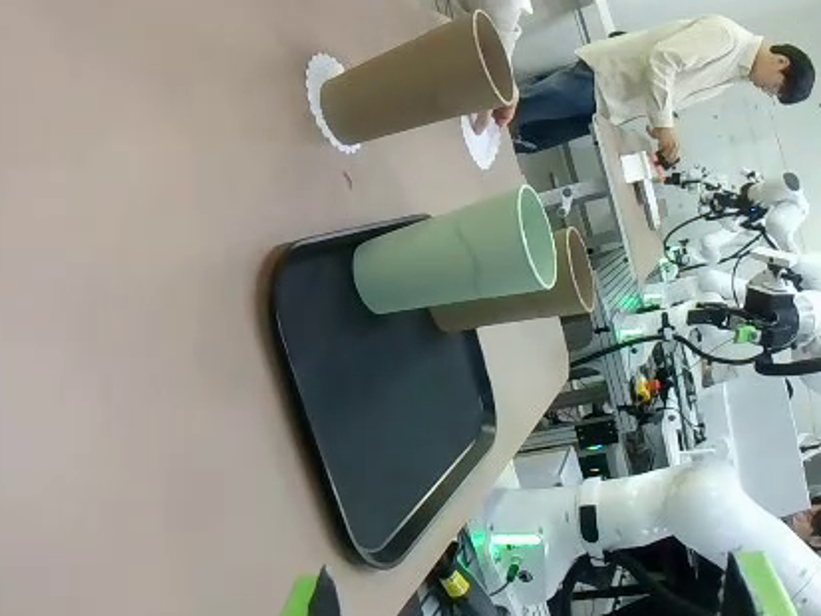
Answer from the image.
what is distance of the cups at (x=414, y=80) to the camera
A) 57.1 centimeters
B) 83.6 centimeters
A)

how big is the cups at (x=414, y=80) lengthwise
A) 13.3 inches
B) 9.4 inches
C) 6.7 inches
C)

